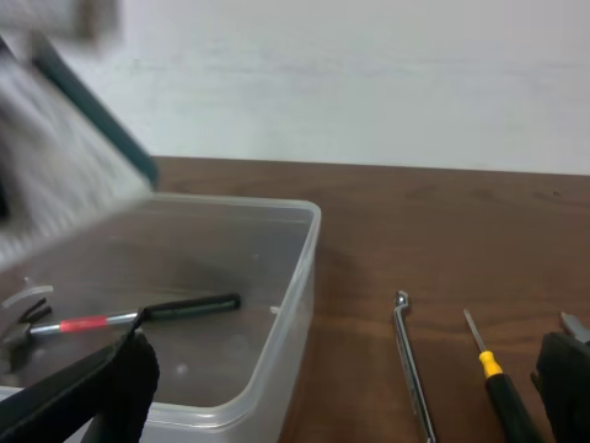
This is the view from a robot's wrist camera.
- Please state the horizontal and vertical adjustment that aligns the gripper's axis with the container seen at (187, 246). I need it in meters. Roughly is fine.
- left 0.13 meters, down 0.09 meters
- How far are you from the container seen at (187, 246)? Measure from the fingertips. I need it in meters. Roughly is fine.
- 0.28 meters
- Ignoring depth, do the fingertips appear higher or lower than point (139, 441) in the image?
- higher
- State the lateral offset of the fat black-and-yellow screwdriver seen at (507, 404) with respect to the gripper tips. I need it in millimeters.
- right 105 millimeters
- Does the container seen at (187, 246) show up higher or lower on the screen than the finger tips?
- higher
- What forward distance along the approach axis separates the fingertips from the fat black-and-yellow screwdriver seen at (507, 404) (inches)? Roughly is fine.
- 4 inches
